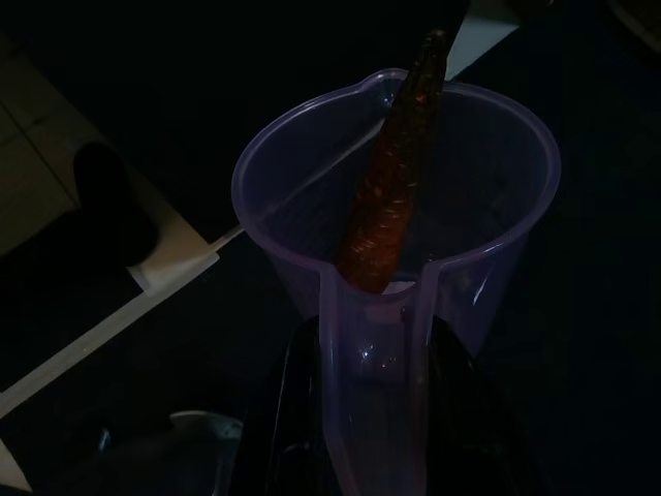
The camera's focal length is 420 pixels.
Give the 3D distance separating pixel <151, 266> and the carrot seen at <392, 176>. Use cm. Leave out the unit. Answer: 56.8
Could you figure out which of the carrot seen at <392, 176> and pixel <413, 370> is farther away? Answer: carrot seen at <392, 176>
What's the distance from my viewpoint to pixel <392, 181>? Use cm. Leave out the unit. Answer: 13.6
